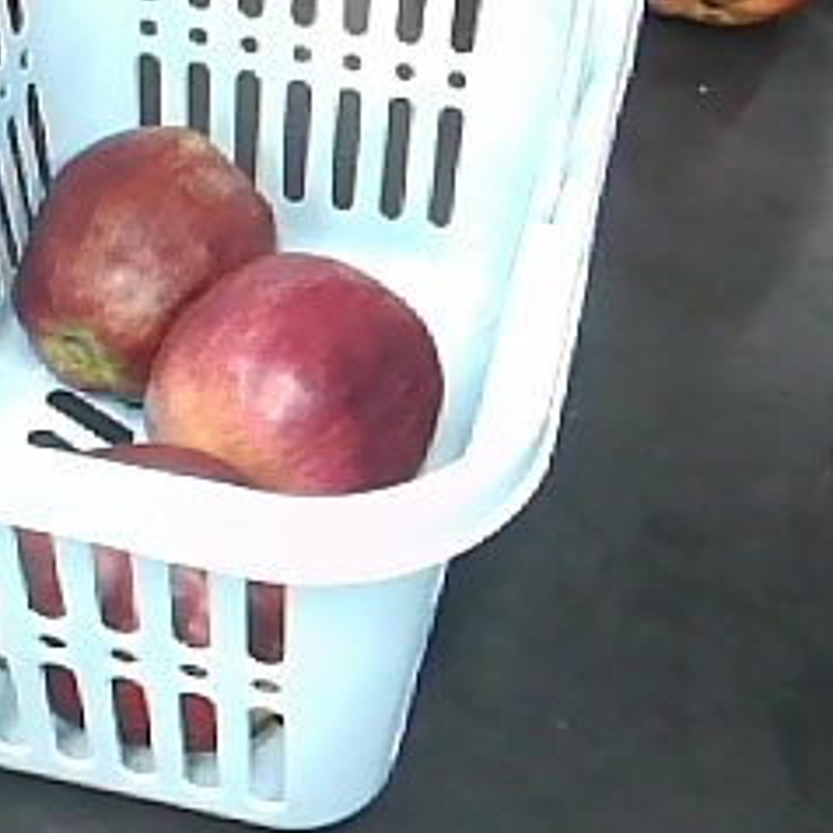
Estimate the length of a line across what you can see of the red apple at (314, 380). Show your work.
Physical size ≈ 7.5 cm
Edge pixels: (181, 316), (431, 436)
Size in pixels = √((431 − 181)² + (436 − 316)²) = 277 px
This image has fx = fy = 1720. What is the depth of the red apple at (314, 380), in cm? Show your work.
Distance from the camera = focal length × physical size / size in pixels = 1720 × 7.5 / 277 = 46.6 cm
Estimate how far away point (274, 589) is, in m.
0.37
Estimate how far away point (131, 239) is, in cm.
49.1
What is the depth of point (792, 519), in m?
0.52
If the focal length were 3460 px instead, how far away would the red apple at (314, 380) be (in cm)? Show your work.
Distance from the camera = focal length × physical size / size in pixels = 3460 × 7.5 / 277 = 93.7 cm
